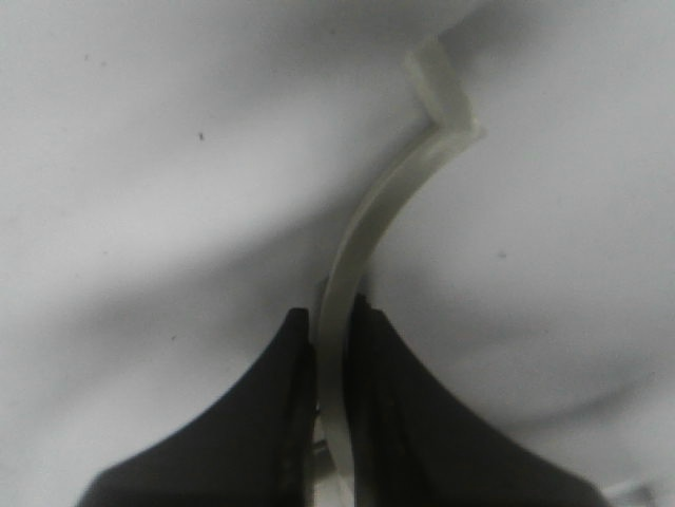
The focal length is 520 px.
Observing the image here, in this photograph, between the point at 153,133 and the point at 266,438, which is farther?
the point at 153,133

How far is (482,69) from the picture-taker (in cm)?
11.2

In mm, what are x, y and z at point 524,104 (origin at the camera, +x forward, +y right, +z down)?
(114, 41, -28)

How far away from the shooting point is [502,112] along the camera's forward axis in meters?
0.11

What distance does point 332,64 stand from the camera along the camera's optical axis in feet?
0.37

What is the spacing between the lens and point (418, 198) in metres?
0.12

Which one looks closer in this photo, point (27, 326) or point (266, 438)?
point (266, 438)

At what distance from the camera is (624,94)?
0.11m

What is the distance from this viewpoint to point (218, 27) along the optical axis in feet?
0.36

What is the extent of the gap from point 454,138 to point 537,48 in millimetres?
25

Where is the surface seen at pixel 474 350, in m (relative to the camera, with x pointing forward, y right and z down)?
(0.129, 0.034, 0.030)

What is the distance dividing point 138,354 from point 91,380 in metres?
0.01

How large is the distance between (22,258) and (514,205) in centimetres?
11.5

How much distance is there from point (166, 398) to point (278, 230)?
53 mm

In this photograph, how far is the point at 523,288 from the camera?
0.12 metres

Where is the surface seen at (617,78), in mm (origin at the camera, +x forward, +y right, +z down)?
(113, 61, -33)

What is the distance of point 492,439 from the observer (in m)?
0.07

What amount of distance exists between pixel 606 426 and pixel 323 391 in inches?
2.91

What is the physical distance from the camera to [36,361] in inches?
5.05
